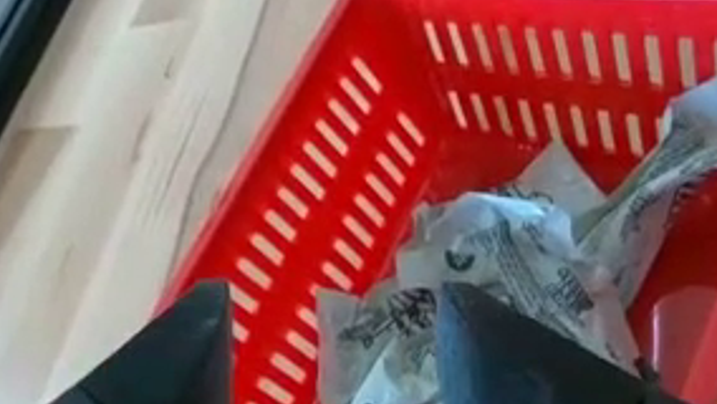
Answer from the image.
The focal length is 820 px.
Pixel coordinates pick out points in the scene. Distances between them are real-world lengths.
**Point <465, 339> to point <309, 3>, how far?**
~24.1 cm.

**How far into the scene is point <710, 258>, counting from the camera?**
~20.0 cm.

**camera distance: point <415, 97> less than point <74, 49>? True or false?**
True.

**What's the z-distance of point <334, 135> from the camera?**
~21.7 cm.

